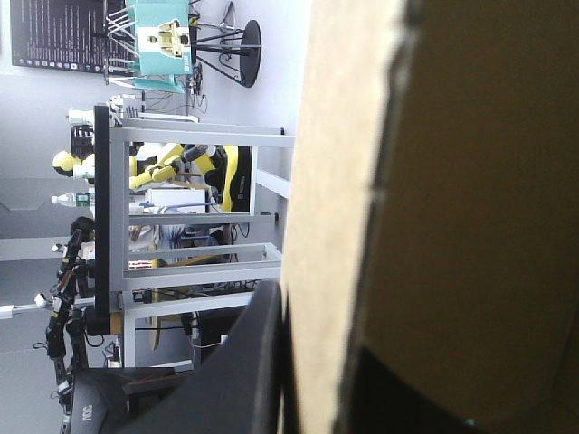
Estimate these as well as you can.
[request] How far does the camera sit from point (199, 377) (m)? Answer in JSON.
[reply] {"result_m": 0.073}
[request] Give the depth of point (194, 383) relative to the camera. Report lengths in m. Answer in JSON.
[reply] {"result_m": 0.071}
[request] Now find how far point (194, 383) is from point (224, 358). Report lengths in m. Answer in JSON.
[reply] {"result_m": 0.009}
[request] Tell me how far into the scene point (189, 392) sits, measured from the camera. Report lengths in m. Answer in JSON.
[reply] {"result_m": 0.069}
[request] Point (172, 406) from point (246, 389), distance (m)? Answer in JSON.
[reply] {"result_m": 0.011}
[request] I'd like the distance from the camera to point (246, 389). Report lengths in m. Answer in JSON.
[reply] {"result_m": 0.069}
